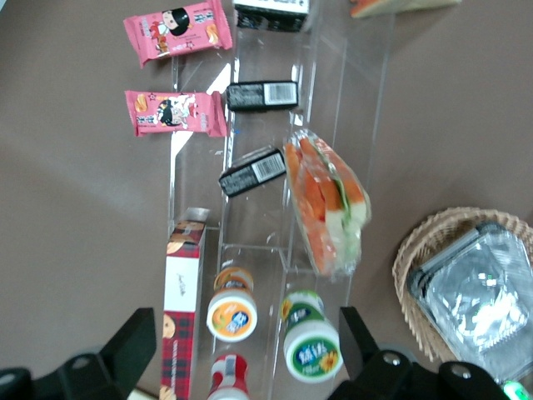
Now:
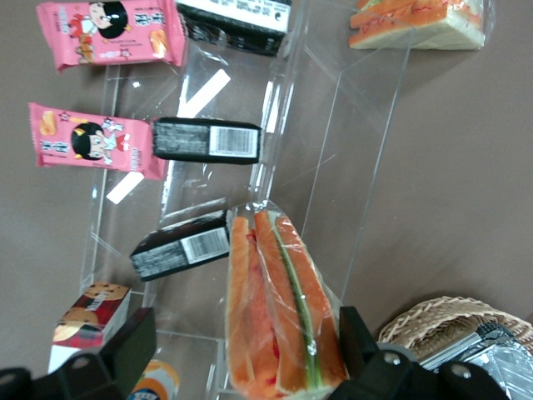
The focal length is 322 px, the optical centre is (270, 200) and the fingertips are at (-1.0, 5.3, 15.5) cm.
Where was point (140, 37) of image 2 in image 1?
[199, 32]
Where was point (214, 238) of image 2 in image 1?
[273, 162]
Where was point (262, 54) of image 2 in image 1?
[290, 31]
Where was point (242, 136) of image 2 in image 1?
[285, 88]
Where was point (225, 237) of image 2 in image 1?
[280, 160]
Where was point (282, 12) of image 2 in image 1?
[304, 0]
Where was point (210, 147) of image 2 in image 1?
[265, 99]
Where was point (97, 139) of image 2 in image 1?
[175, 110]
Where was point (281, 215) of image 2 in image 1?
[317, 138]
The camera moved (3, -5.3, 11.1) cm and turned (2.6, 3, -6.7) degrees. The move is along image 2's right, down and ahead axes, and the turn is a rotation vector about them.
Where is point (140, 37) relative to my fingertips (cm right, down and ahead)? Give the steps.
Same point in image 1: (199, 32)
Lens distortion: small
Corrected for the turn = (199, 32) rotated by (-2.6, -3, 6.7) degrees = (202, 40)
Disparity in x = 202 - 140 = 62 px
Pixels from centre = 202 - 270 = -68 px
Depth = (focal length × move right - pixels from centre × move ahead) / disparity = (322 × 3 - (-68) × 11.1) / 62 = (966 - (-754.8)) / 62 = 1720.8 / 62 = 27.8 cm
Right of the camera ≈ -11.3 cm
Down from the camera ≈ -14.3 cm
Offset = (right, down, depth) - fingertips = (-11.3, -14.3, 27.8) - (-1.0, 5.3, 15.5) = (-10.3, -19.6, 12.3) cm
Between the fingers? no
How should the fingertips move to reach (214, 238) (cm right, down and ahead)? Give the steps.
Same point in image 1: (273, 162)
Lens distortion: small
Corrected for the turn = (273, 162) rotated by (-2.6, -3, 6.7) degrees = (260, 176)
Disparity in y = 176 - 238 = -62 px
Pixels from centre = 176 - 200 = -24 px
Depth = (focal length × move down - pixels from centre × move ahead) / disparity = (322 × (-5.3) - (-24) × 11.1) / (-62) = (-1706.6 - (-266.4)) / (-62) = -1440.2 / (-62) = 23.2 cm
Right of the camera = (x - centre x) × depth / focal length = (214 - 270) × 23.2 / 322 = -4.0 cm
Down from the camera = (y - centre y) × depth / focal length = (238 - 200) × 23.2 / 322 = 2.7 cm
Offset = (right, down, depth) - fingertips = (-4.0, 2.7, 23.2) - (-1.0, 5.3, 15.5) = (-3.0, -2.6, 7.7) cm
Between the fingers? no
